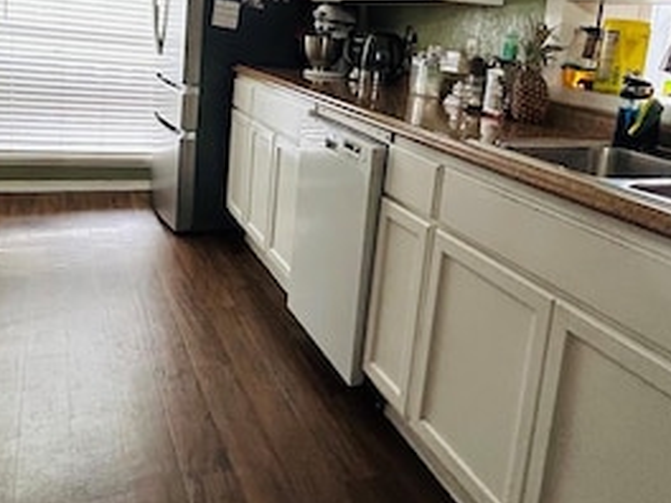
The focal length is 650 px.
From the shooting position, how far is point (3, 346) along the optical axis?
2329mm

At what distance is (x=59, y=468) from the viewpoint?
1.79 m

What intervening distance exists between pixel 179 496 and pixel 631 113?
1489 mm

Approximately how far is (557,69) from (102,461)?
1.74 meters

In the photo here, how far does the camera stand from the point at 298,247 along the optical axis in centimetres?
239

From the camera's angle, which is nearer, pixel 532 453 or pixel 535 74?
pixel 532 453

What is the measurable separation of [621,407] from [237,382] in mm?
1339

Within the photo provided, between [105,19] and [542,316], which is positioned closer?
[542,316]

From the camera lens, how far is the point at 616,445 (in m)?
1.17

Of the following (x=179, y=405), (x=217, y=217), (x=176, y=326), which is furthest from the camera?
(x=217, y=217)

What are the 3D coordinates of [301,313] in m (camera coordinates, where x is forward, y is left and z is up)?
(2.40, 0.11, -0.20)

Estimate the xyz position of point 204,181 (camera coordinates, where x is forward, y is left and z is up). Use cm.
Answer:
(353, 69, 40)

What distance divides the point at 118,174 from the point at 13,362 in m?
2.24

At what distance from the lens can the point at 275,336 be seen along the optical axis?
2.55 meters

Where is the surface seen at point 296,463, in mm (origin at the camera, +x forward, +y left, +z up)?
(1864, 95, -541)

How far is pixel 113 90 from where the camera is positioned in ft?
13.4

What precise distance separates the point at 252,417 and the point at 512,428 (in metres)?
0.86

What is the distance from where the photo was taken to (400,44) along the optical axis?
3.08 metres

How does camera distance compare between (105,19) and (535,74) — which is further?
(105,19)

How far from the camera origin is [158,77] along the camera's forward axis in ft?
13.4

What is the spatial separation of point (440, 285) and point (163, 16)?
8.88ft

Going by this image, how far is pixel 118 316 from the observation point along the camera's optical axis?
259cm

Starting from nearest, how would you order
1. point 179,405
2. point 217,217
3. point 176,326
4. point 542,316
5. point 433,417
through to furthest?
point 542,316 < point 433,417 < point 179,405 < point 176,326 < point 217,217
